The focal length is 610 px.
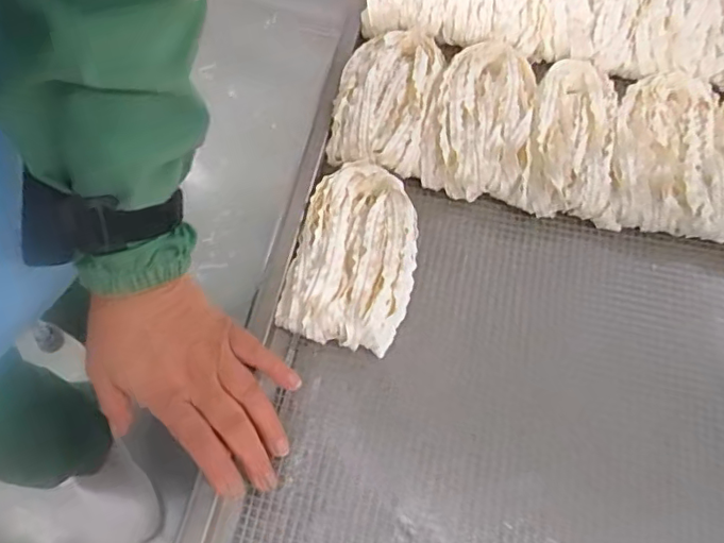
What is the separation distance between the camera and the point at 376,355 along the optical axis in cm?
44.9

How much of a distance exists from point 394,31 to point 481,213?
0.611 ft

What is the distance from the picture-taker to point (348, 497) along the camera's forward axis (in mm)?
411

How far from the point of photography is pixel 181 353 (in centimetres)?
39.2

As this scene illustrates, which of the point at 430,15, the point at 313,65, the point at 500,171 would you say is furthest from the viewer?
the point at 313,65

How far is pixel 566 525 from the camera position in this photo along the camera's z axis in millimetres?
421

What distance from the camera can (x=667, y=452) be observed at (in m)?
0.442

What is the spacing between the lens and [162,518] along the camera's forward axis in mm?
979

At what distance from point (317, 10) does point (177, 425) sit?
4.181 feet

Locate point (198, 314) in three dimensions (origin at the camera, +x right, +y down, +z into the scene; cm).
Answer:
(-11.2, 2.9, 40.6)

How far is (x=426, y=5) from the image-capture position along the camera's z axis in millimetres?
561

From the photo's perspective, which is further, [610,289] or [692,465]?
[610,289]

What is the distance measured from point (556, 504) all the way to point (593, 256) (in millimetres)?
196

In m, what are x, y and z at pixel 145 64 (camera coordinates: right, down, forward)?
(-0.116, -0.111, 0.315)

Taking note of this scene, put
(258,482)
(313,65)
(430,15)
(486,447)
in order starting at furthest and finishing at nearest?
1. (313,65)
2. (430,15)
3. (486,447)
4. (258,482)

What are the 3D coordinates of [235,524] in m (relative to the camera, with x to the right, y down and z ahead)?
(-0.084, 0.168, 0.398)

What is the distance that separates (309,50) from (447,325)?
1.084 metres

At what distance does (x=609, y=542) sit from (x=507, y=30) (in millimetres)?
420

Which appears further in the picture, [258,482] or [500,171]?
[500,171]

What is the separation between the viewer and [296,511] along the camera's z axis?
0.403 m

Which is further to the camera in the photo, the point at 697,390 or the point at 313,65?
the point at 313,65

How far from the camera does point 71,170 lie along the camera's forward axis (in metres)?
0.347

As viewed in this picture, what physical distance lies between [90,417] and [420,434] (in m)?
0.623
